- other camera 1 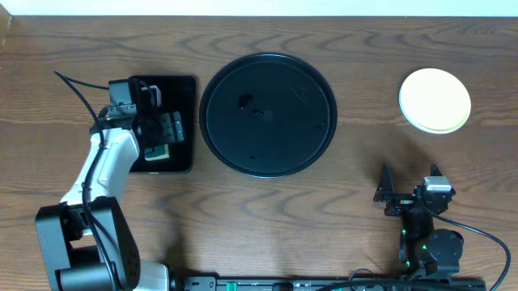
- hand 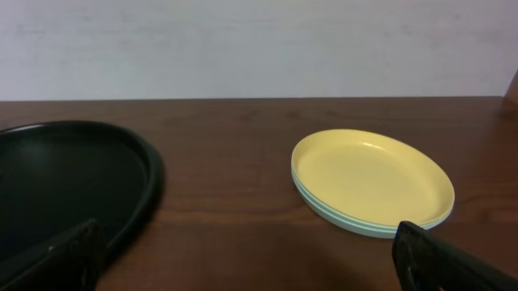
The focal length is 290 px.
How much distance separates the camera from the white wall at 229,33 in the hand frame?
54.4 cm

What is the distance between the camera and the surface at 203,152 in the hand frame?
44.4 cm

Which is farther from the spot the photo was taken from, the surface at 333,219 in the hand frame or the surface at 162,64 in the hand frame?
the surface at 162,64 in the hand frame

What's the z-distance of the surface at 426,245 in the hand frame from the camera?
7.9 cm

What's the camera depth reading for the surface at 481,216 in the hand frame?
33.8 cm

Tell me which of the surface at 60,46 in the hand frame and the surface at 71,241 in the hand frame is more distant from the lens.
the surface at 60,46 in the hand frame

